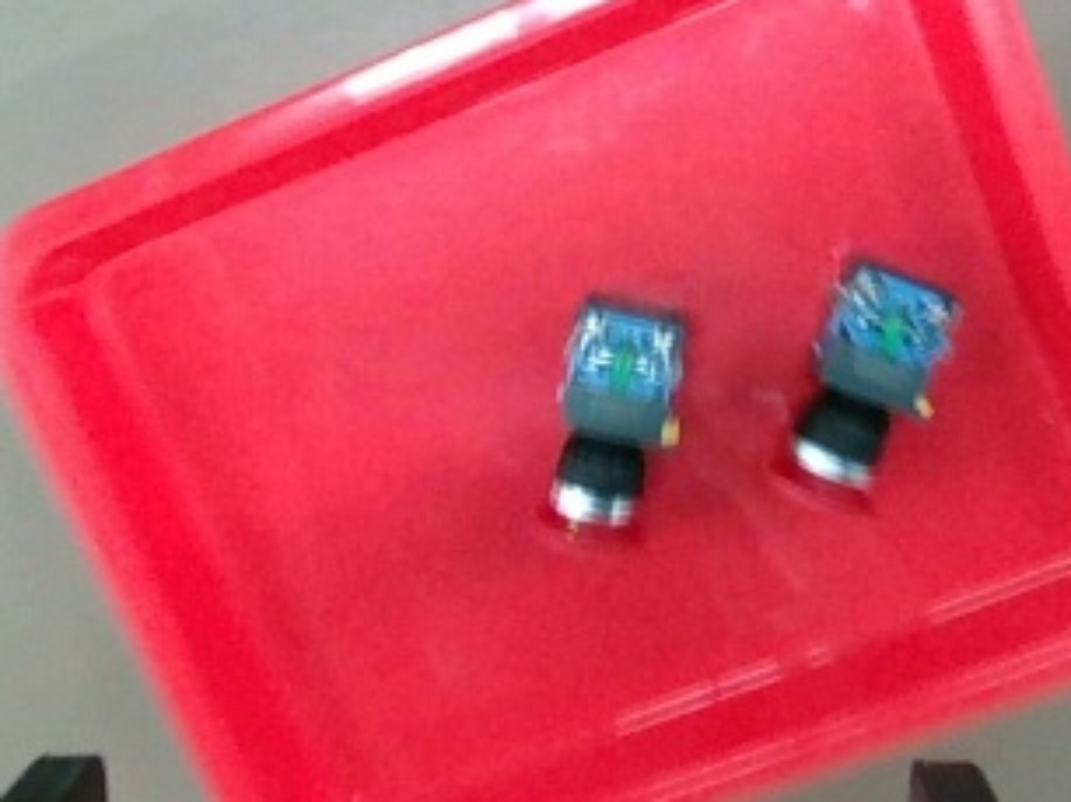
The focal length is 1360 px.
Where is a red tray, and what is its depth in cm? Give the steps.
Location: (281, 341)
Endpoints: (445, 37), (758, 794)
Size in pixels = √((758 - 445)² + (794 - 37)²) = 819 px
Actual size ≈ 27.1 cm
Depth = focal length · actual size / size in pixels = 1360 · 27.1 / 819 = 45.0 cm
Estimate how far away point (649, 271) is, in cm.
44.9
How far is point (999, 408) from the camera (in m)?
0.45
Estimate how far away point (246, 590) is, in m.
0.48
